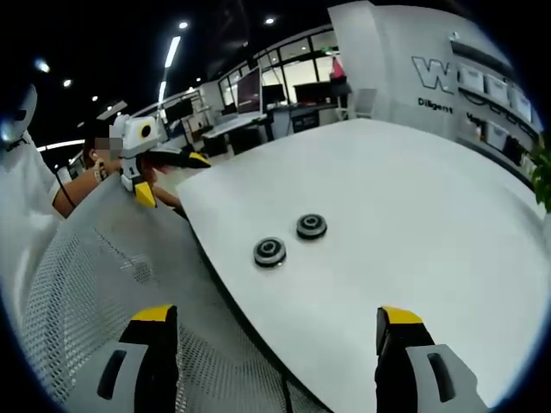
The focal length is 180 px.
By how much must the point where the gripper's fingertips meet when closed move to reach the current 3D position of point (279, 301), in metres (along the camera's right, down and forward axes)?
(-0.002, 0.032, 0.064)

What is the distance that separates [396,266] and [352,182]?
0.211 meters

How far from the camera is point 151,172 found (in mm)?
291

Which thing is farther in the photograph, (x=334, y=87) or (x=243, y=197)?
(x=334, y=87)

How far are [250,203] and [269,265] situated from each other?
16.3 cm

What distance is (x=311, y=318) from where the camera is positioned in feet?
0.545

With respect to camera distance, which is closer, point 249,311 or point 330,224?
point 249,311

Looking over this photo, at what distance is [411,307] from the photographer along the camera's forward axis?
5.60 inches

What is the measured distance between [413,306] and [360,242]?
117 mm

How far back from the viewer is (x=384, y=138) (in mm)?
568

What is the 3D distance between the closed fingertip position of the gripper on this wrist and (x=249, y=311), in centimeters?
8.2

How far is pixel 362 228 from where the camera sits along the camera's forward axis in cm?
25.0

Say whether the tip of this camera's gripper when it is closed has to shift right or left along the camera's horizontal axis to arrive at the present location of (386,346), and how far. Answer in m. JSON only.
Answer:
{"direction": "right", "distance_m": 0.051}

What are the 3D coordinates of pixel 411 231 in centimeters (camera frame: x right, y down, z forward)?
(20.3, 2.0, 22.3)

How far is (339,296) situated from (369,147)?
502mm

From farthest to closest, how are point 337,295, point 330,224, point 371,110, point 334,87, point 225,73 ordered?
point 225,73 > point 334,87 > point 371,110 > point 330,224 > point 337,295

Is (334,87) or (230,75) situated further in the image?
(230,75)

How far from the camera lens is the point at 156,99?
272.0cm

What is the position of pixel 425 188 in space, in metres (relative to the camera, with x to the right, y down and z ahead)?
(0.320, -0.063, 0.294)

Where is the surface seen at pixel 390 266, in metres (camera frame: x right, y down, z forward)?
(0.141, 0.061, 0.191)

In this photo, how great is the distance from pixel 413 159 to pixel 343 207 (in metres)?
0.347

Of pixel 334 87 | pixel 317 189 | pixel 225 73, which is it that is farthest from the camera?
pixel 225 73

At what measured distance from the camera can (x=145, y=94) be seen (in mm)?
2456

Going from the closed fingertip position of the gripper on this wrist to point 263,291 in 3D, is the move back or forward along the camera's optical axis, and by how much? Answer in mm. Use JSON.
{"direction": "forward", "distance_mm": 77}

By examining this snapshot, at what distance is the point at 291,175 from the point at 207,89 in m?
4.361

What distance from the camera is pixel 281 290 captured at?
200 mm

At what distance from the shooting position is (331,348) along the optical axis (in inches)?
5.35
